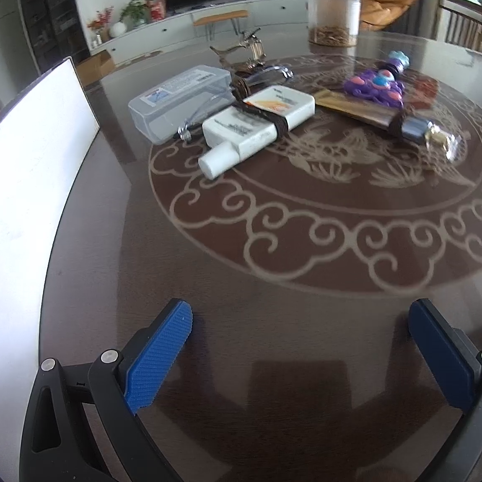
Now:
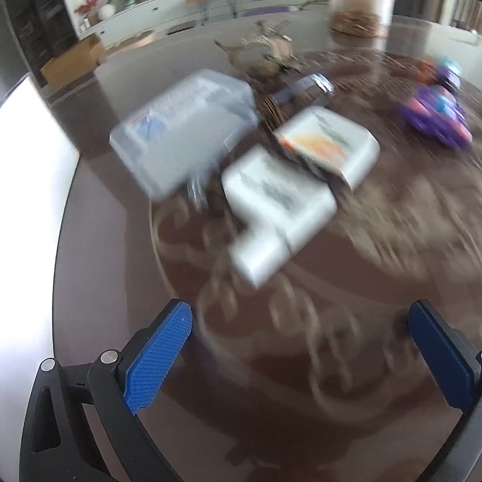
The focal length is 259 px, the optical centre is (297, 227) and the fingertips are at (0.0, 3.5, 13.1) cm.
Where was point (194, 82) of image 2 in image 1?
[192, 71]
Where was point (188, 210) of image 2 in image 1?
[177, 148]
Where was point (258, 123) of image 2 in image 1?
[233, 95]
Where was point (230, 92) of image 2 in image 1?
[216, 76]
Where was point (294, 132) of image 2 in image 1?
[255, 97]
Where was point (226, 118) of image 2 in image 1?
[211, 93]
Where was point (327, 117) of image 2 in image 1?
[282, 89]
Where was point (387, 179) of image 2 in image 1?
[328, 130]
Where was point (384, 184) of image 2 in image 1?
[324, 132]
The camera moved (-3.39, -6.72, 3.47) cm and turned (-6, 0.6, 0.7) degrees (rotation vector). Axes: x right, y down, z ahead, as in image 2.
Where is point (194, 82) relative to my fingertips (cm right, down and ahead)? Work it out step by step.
In image 1: (192, 71)
Lens distortion: too large to triangulate
Estimated depth ≈ 14.4 cm
Right of the camera ≈ -6.9 cm
Down from the camera ≈ -9.7 cm
Offset = (right, down, depth) − fingertips = (-6.9, -9.7, 14.4) − (0.0, 3.5, 13.1) = (-6.9, -13.2, 1.3) cm
Between the fingers? no
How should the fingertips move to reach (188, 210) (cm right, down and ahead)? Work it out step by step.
In image 1: (177, 148)
Lens distortion: too large to triangulate
Estimated depth ≈ 13.6 cm
Right of the camera ≈ -6.1 cm
Down from the camera ≈ -0.9 cm
Offset = (right, down, depth) − fingertips = (-6.1, -0.9, 13.6) − (0.0, 3.5, 13.1) = (-6.1, -4.4, 0.5) cm
Between the fingers? no
